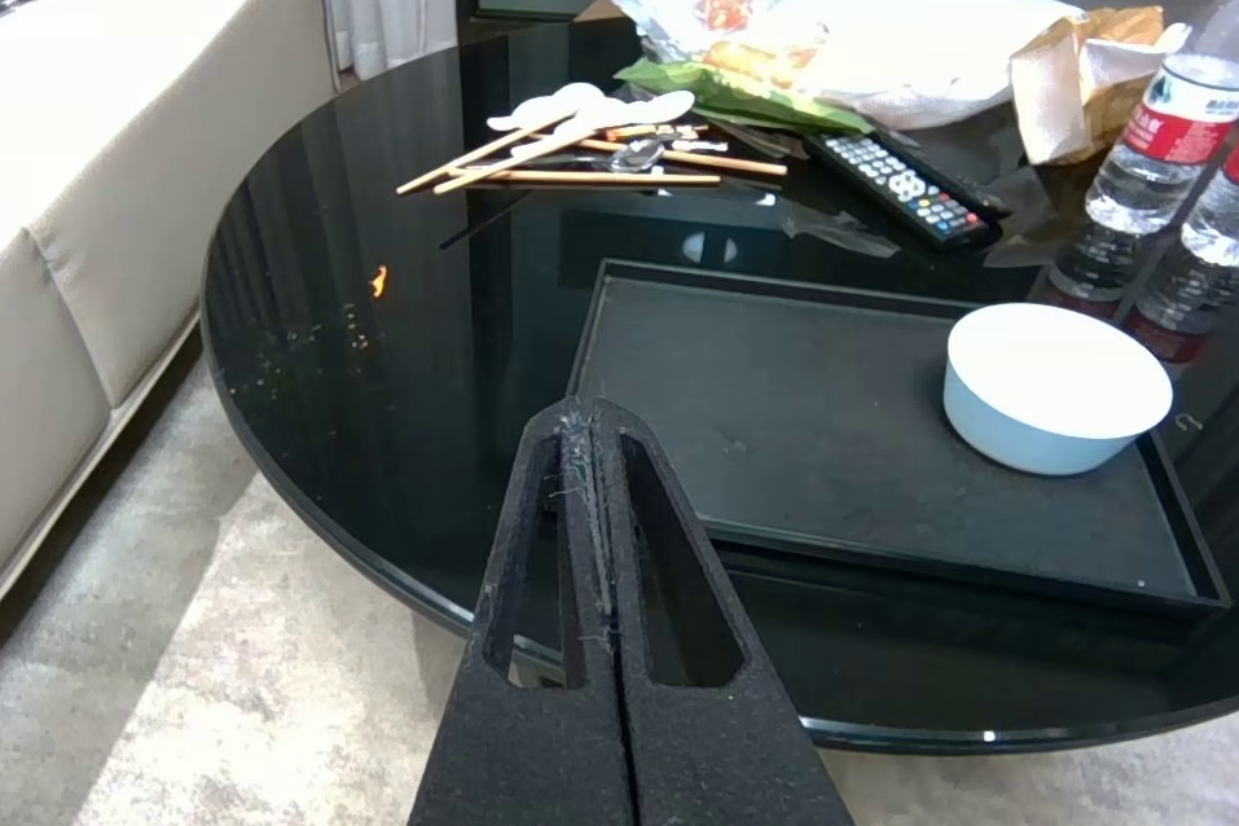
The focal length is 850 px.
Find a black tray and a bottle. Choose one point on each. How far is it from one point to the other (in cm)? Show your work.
Black tray: pixel (780, 374), depth ≈ 57.0 cm
Bottle: pixel (1212, 74), depth ≈ 61.6 cm
Offset in the image plane ≈ 39.9 cm
Depth offset = 61.6 - 57.0 = 4.6 cm
Distance = √(offset in the image plane² + depth offset²) = √(39.9² + 4.6²) = 40.2 cm
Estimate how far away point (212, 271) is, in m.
0.667
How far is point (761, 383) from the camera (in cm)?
56.4
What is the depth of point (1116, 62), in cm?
70.8
